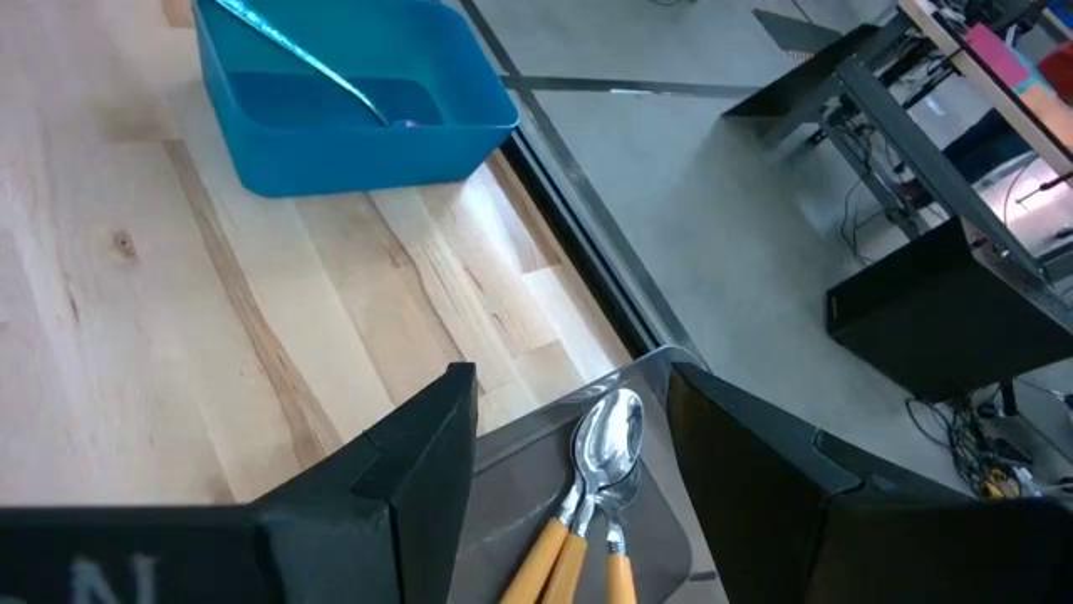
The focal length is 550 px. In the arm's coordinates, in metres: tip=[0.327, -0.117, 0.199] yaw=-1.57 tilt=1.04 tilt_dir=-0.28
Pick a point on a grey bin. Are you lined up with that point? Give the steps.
Grey bin: pixel (653, 537)
Going straight down, the gripper lands at: (372, 561)
Gap right in the image ≈ 0.170 m
Gap up in the image ≈ 0.027 m
Image right, in the arm's axes = (cos(yaw), sin(yaw)) = (cos(-1.57), sin(-1.57)) = (0.001, -1.000)
Image up, in the arm's axes = (-sin(yaw), cos(yaw)) = (1.000, 0.001)
Move = gap right × image right + gap up × image up = 0.170 × (0.001, -1.000) + 0.027 × (1.000, 0.001) = (0.027, -0.170) m
New position = tip + move = (0.327, -0.117) + (0.027, -0.170) = (0.354, -0.287) m
Length of the move = √(0.027² + (-0.170)²) = 0.172 m
Lined up (within 0.02 m)? 0.172 ≥ 0.02, so no
